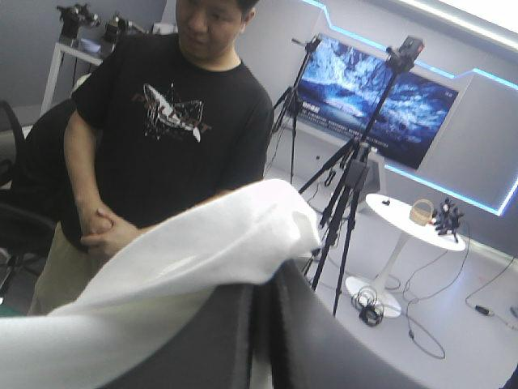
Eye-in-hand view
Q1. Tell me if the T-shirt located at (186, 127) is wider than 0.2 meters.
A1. yes

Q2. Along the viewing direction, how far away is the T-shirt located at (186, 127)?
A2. 93.6 centimeters

